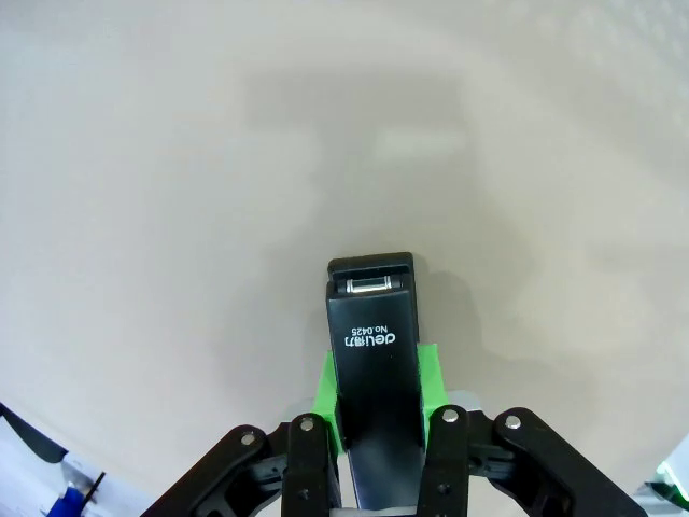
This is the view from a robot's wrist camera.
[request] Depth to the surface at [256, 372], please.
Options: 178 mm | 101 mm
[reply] 178 mm
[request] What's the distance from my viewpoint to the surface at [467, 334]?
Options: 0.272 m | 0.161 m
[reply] 0.161 m
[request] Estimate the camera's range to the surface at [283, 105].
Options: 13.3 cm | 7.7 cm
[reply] 13.3 cm
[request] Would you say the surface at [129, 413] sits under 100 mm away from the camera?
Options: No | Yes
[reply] No
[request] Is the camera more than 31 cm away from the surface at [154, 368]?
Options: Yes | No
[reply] No
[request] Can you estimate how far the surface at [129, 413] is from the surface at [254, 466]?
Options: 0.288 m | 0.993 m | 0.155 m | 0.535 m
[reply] 0.155 m
